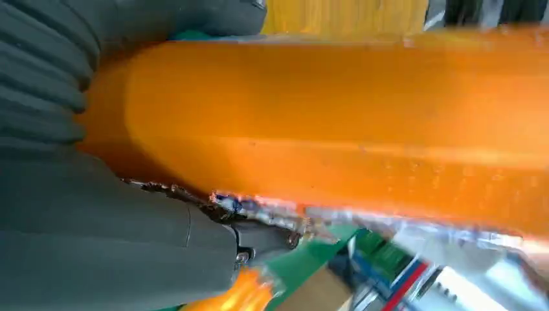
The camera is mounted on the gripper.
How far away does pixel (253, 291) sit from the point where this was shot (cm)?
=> 47.7 centimetres
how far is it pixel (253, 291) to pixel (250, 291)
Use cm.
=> 1.4 centimetres
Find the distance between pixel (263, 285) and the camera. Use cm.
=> 50.1 centimetres
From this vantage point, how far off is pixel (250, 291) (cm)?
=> 46.5 centimetres
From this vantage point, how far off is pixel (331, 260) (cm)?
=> 85.3 centimetres
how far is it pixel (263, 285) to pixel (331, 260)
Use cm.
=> 41.0 centimetres
